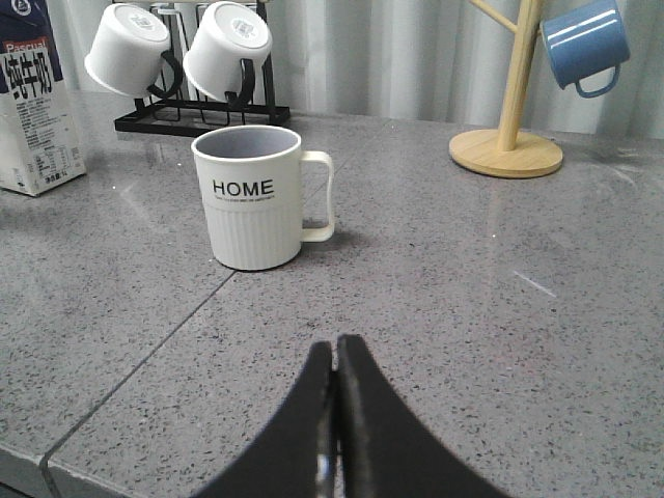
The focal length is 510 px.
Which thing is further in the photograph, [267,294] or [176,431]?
[267,294]

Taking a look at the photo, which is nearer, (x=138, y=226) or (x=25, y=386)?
(x=25, y=386)

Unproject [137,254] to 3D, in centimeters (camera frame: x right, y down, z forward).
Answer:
(-16.3, 1.5, 43.6)

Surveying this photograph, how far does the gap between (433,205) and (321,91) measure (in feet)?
1.23

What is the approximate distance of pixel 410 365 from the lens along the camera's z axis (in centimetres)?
31.3

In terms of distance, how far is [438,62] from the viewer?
2.469 ft

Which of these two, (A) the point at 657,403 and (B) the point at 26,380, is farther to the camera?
(B) the point at 26,380

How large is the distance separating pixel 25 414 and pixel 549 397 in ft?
0.96

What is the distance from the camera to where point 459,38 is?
0.73 m

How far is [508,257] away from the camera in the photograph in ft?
1.37

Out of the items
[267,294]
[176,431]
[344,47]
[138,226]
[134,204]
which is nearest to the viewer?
[176,431]

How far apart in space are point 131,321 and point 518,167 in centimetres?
41.7

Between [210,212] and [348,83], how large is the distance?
1.557ft

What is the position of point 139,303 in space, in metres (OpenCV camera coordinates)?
(-0.138, 0.049, 0.375)

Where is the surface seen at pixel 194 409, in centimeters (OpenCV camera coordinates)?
(-7.5, 9.6, 28.8)

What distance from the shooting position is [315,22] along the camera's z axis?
75.1 cm

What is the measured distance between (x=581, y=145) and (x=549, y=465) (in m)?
0.50

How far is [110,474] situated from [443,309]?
0.23m

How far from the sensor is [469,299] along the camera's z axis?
1.216ft

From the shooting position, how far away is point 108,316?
0.36m

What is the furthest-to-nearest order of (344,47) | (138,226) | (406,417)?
1. (344,47)
2. (138,226)
3. (406,417)

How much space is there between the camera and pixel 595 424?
0.895 ft

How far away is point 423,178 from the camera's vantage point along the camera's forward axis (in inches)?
22.26
